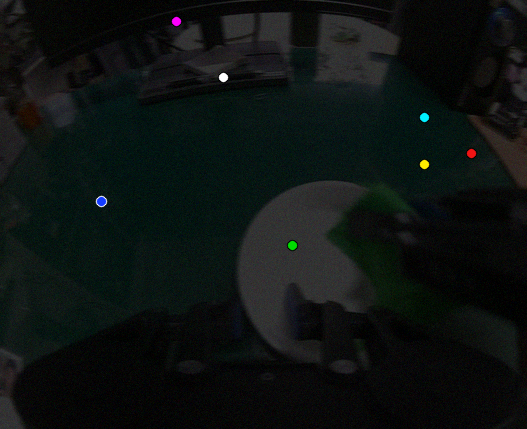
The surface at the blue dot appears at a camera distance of 243 millimeters.
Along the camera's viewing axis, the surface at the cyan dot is 313 millimeters out.
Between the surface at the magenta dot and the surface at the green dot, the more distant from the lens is the surface at the magenta dot.
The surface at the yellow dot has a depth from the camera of 258 millimeters.
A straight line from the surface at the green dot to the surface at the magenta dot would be 346 millimeters long.
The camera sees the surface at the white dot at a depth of 336 millimeters.
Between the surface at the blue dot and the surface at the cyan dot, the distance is 434 millimeters.
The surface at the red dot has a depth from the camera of 273 millimeters.
